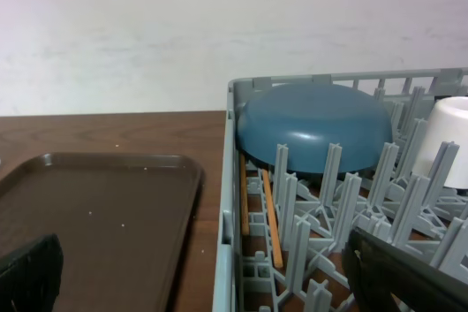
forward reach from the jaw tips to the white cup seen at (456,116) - 21.2 centimetres
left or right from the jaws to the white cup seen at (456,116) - Right
